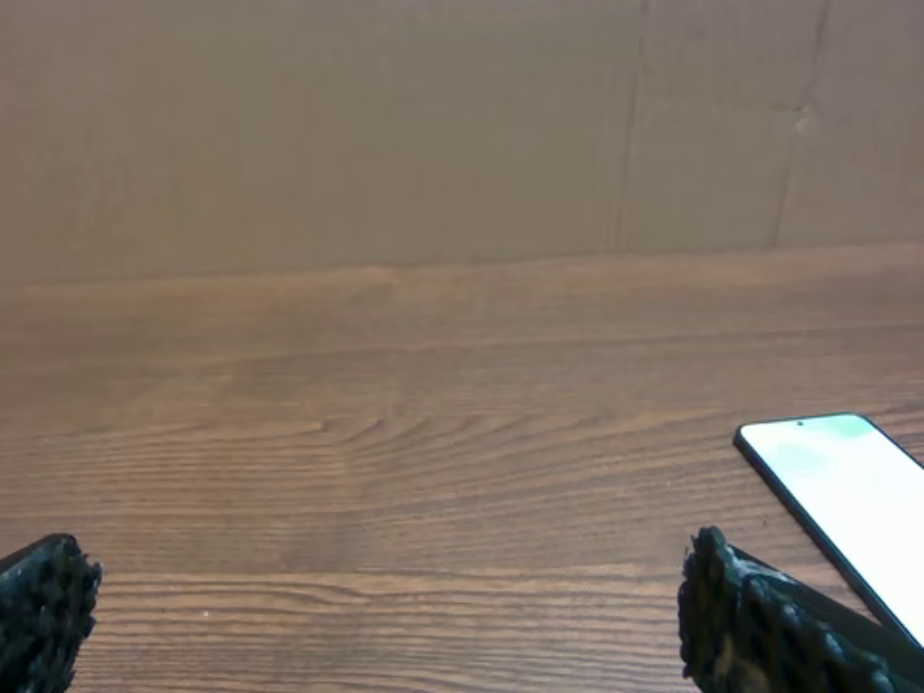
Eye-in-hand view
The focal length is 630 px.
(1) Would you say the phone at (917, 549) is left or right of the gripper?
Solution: right
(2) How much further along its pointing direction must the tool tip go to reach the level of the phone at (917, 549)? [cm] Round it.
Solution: 14 centimetres
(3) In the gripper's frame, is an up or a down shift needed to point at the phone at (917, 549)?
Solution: down
